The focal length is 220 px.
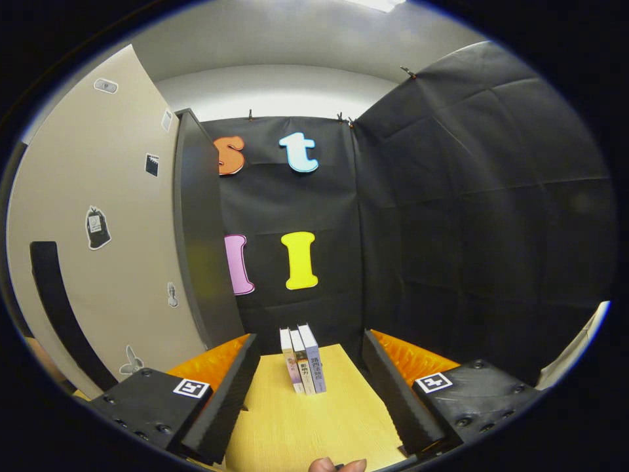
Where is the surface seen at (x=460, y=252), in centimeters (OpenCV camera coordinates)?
(16.4, 2.0, 19.2)

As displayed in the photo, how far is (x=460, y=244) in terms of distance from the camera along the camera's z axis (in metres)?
0.19

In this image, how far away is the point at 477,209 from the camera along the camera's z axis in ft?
0.55

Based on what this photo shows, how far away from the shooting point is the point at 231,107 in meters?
0.36

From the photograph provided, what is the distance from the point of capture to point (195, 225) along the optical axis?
14.5 centimetres

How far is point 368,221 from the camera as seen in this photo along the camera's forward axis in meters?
0.37

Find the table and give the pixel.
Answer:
(306, 426)

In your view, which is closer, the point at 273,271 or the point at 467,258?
the point at 467,258

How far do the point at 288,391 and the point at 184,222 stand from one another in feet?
0.77

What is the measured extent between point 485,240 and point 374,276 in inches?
8.67

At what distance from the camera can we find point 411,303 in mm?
272

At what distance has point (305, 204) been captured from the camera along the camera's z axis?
363mm

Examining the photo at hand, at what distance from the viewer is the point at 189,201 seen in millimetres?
137

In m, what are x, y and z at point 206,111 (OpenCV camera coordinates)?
(-0.242, -0.328, 0.351)

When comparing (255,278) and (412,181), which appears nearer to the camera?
(412,181)

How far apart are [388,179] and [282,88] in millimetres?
397

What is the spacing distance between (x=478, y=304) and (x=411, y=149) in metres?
0.24

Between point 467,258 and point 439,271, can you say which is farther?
point 439,271
